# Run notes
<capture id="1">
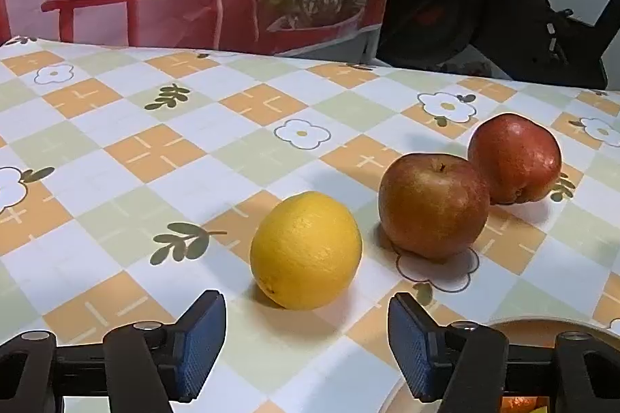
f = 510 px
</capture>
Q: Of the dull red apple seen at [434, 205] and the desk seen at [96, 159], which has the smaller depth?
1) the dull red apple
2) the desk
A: 1
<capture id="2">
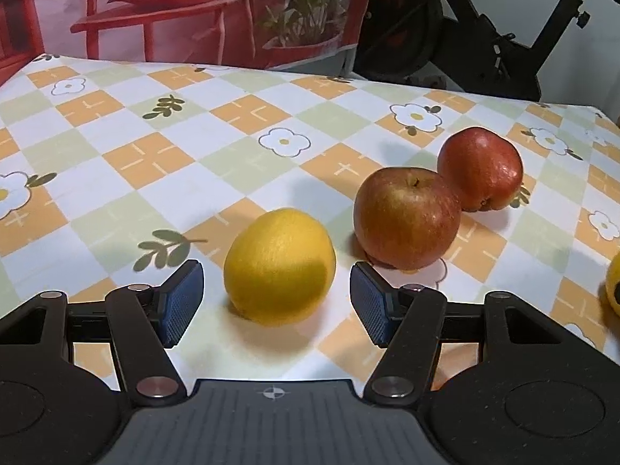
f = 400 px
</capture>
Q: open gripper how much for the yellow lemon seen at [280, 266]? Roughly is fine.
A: 2 in
